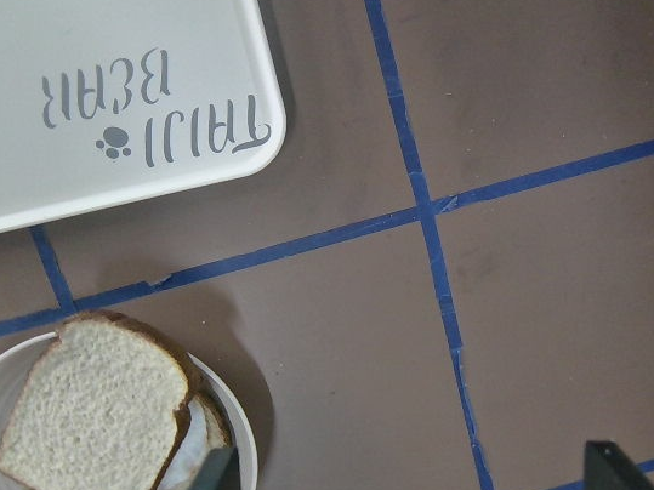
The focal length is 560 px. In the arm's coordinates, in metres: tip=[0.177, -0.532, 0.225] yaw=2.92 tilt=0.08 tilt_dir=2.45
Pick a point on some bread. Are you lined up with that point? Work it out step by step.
Bread: pixel (98, 423)
Spot straight below the gripper: (360, 289)
Gap right in the picture ≈ -0.166 m
Gap up in the picture ≈ -0.070 m
Picture right, in the arm's axes = (cos(yaw), sin(yaw)) = (cos(2.92), sin(2.92)) = (-0.976, 0.220)
Picture up, in the arm's axes = (-sin(yaw), cos(yaw)) = (-0.220, -0.976)
Move = gap right × picture right + gap up × picture up = -0.166 × (-0.976, 0.220) + (-0.070) × (-0.220, -0.976) = (0.177, 0.032) m
Goal = tip + move = (0.177, -0.532) + (0.177, 0.032) = (0.354, -0.500) m
Distance to move = √(0.177² + 0.032²) = 0.180 m
Lined up (within 0.02 m)? 0.180 ≥ 0.02, so no
